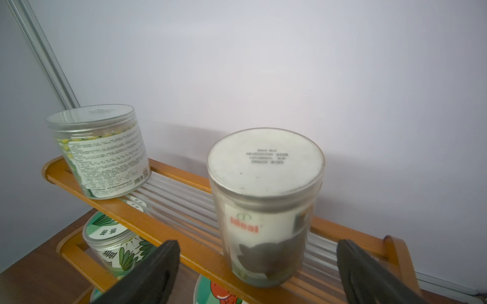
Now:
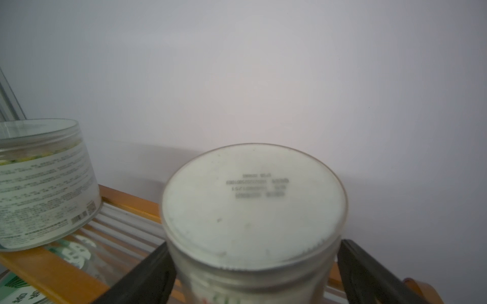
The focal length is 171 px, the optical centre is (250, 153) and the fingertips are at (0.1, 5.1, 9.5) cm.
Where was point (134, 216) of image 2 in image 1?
[175, 181]
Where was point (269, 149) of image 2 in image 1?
[278, 133]
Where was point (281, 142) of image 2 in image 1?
[289, 127]
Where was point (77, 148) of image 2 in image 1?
[135, 128]
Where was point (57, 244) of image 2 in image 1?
[124, 198]
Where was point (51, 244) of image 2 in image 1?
[121, 197]
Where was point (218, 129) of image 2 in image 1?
[238, 113]
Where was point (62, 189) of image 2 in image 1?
[128, 158]
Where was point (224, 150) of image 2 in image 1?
[245, 132]
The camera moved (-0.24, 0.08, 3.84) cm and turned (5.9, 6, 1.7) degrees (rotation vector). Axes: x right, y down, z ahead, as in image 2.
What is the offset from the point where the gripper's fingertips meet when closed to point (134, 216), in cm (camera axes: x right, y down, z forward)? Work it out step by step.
Match in image 1: (175, 181)
Lens distortion: small
With the camera's turn undone = (175, 181) rotated by (-5.9, -6, -1.7) degrees = (152, 204)
Shift in x = 152 - 134 = 18 px
Pixels from centre = 152 - 250 = -98 px
Depth = (focal length · move right - pixels from centre · move ahead) / shift = (171 · (-0.24) - (-98) · 3.84) / 18 = (-41.04 - (-376.32)) / 18 = 335.28 / 18 = 18.6 cm
Right of the camera ≈ -12.8 cm
Down from the camera ≈ 6.4 cm
From the fingertips = (right, down, depth) - fingertips = (-12.8, 6.4, 18.6) - (0.1, 5.1, 9.5) = (-12.9, 1.3, 9.1) cm
Between the fingers? no
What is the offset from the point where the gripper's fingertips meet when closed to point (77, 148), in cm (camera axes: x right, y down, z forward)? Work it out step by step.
Match in image 1: (135, 128)
Lens distortion: small
With the camera's turn undone = (135, 128) rotated by (-5.9, -6, -1.7) degrees = (108, 148)
Shift in x = 108 - 77 = 31 px
Pixels from centre = 108 - 250 = -142 px
Depth = (focal length · move right - pixels from centre · move ahead) / shift = (171 · (-0.24) - (-142) · 3.84) / 31 = (-41.04 - (-545.28)) / 31 = 504.24 / 31 = 16.3 cm
Right of the camera ≈ -16.7 cm
Down from the camera ≈ -0.4 cm
From the fingertips = (right, down, depth) - fingertips = (-16.7, -0.4, 16.3) - (0.1, 5.1, 9.5) = (-16.8, -5.5, 6.8) cm
Between the fingers? no
